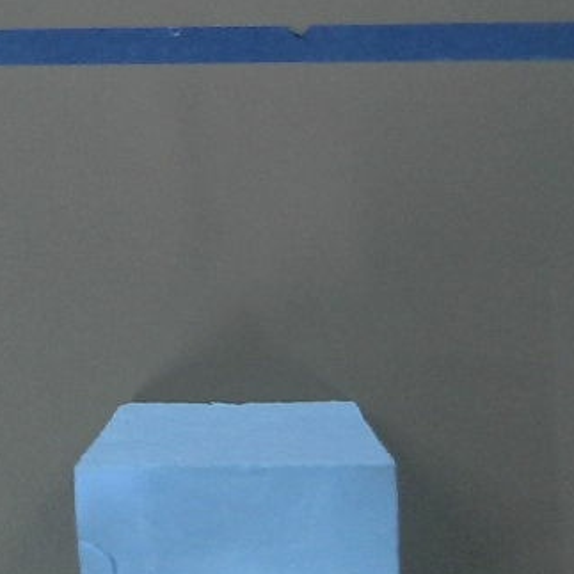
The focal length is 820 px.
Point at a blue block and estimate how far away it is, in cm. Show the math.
Position in the image: (262, 503)
Edges: (77, 505), (395, 505)
Span in the image = 395 - 77 = 318 px
Actual span ≈ 5.8 cm
Distance = focal length × actual span / span in the image = 820 × 5.8 / 318 = 15.0 cm
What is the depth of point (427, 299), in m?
0.214
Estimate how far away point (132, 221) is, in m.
0.221
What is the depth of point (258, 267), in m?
0.218
